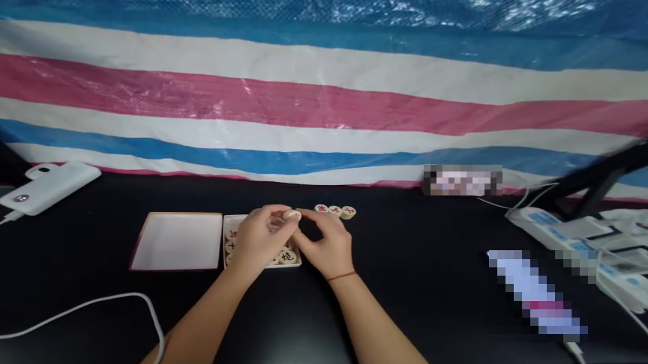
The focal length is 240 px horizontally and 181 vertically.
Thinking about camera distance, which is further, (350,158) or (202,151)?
(350,158)

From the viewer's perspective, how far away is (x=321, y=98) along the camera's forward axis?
336 millimetres

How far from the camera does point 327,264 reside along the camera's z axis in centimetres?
32.5

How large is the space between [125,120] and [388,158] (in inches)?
17.77

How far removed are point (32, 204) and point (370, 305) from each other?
0.546 meters

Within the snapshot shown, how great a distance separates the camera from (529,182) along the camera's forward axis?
66.9cm

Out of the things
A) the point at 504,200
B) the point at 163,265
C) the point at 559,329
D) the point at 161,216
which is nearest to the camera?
the point at 163,265

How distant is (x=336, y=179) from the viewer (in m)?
0.526

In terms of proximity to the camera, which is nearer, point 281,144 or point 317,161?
point 281,144

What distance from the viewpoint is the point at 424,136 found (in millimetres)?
449

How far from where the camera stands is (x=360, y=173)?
1.800ft

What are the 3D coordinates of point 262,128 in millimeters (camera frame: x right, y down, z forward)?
(-92, -106, 349)

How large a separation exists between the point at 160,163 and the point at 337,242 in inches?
14.17

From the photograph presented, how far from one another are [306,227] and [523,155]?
51.0 centimetres

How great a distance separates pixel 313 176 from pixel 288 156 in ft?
0.377

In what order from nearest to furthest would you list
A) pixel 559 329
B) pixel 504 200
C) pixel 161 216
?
pixel 161 216 < pixel 559 329 < pixel 504 200

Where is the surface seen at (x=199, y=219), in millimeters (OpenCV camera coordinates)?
(-207, 83, 358)

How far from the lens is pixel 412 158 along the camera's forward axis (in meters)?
0.526

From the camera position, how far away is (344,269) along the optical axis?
13.11 inches

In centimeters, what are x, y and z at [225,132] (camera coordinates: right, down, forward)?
(-14.7, -9.9, 33.5)

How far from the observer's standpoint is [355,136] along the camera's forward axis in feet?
1.315

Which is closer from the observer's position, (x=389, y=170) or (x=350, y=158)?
(x=350, y=158)

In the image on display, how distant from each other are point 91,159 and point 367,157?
1.723 feet
